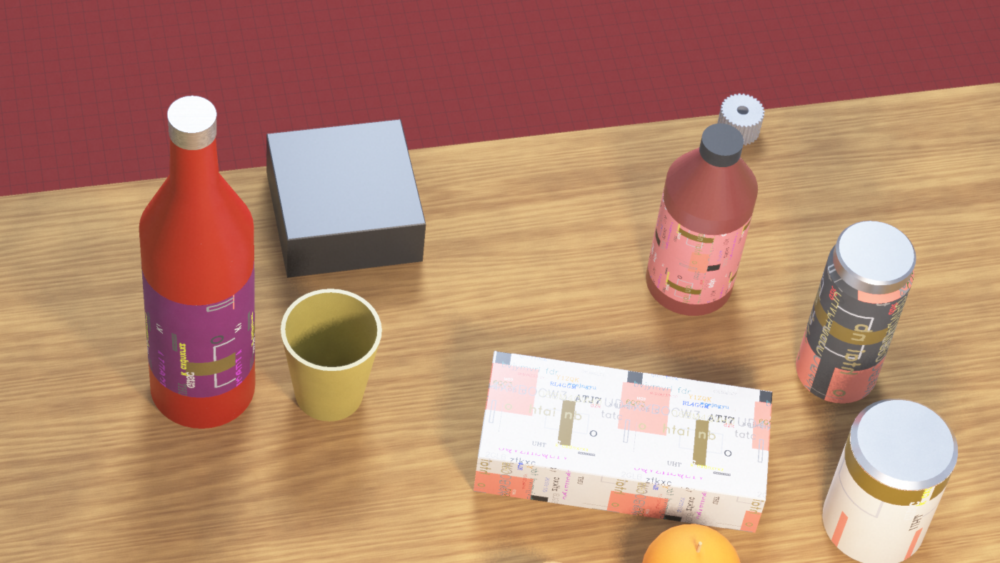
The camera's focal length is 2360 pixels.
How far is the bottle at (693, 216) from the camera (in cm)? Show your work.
Actual size ≈ 6.6 cm
Opposite edges: (659, 209), (748, 229)
Size in pixels = √((748 - 659)² + (229 - 209)²) = 91 px
Depth = focal length × actual size / size in pixels = 2360 × 6.6 / 91 = 171.2 cm
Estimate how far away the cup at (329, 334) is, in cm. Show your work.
Actual size ≈ 9.4 cm
Opposite edges: (306, 413), (343, 290)
Size in pixels = √((343 - 306)² + (413 - 290)²) = 128 px
Depth = focal length × actual size / size in pixels = 2360 × 9.4 / 128 = 173.3 cm
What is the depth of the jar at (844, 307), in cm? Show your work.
Actual size ≈ 6.0 cm
Opposite edges: (815, 297), (895, 326)
Size in pixels = √((895 - 815)² + (326 - 297)²) = 85 px
Depth = focal length × actual size / size in pixels = 2360 × 6.0 / 85 = 166.6 cm
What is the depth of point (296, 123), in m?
2.974
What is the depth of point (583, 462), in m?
1.648
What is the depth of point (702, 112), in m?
3.039
